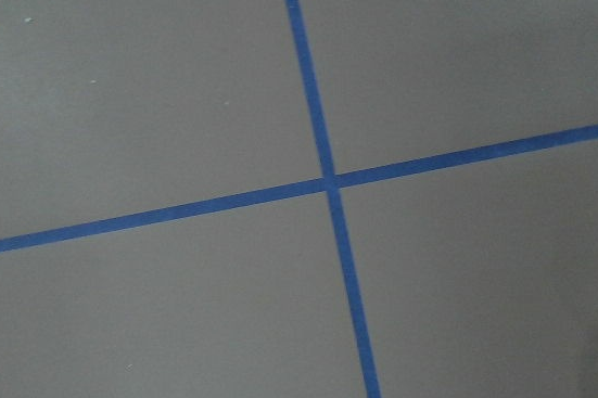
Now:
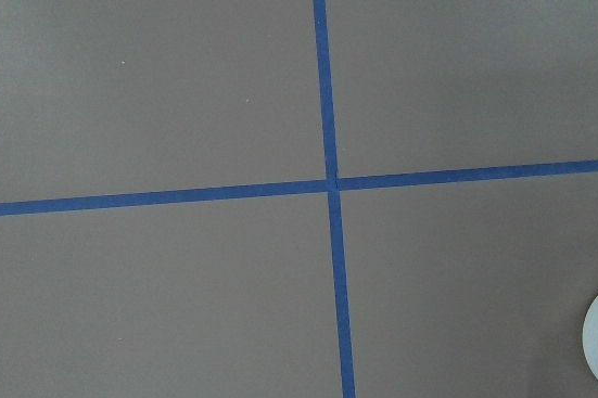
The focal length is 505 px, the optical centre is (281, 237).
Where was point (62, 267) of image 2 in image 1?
[59, 302]
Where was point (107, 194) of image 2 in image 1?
[95, 222]
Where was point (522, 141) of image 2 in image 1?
[541, 107]
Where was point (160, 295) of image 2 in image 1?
[161, 321]
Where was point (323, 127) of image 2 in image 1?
[313, 121]
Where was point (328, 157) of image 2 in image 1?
[322, 153]
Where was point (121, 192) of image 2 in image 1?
[108, 218]
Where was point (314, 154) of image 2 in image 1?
[306, 152]
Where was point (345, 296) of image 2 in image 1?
[357, 303]
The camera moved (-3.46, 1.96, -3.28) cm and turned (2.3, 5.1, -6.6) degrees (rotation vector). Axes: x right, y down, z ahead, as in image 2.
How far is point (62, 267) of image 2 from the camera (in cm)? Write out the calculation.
Same point in image 1: (59, 302)
Lens distortion: small
With the camera's turn undone = (59, 302) rotated by (-2.3, -5.1, 6.6) degrees = (-6, 296)
Shift in x = -6 - 62 = -68 px
Pixels from centre = -6 - 281 = -287 px
Depth = (focal length · move right - pixels from centre · move ahead) / shift = (505 · (-3.46) - (-287) · (-3.28)) / (-68) = (-1747.3 - 941.36) / (-68) = -2688.66 / (-68) = 39.5 cm
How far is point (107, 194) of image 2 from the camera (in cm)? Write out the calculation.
Same point in image 1: (95, 222)
Lens distortion: small
With the camera's turn undone = (95, 222) rotated by (-2.3, -5.1, 6.6) degrees = (44, 217)
Shift in x = 44 - 107 = -63 px
Pixels from centre = 44 - 281 = -237 px
Depth = (focal length · move right - pixels from centre · move ahead) / shift = (505 · (-3.46) - (-237) · (-3.28)) / (-63) = (-1747.3 - 777.36) / (-63) = -2524.66 / (-63) = 40.1 cm
